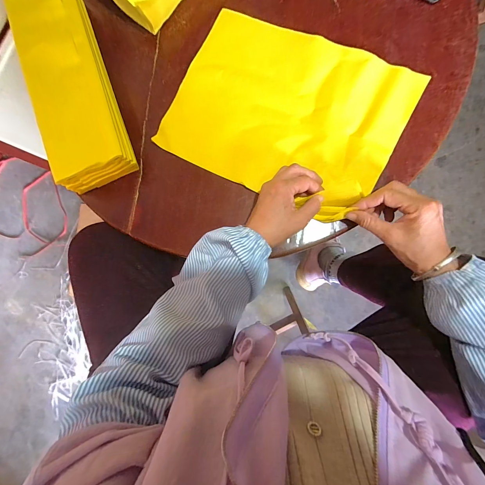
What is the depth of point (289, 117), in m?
0.38
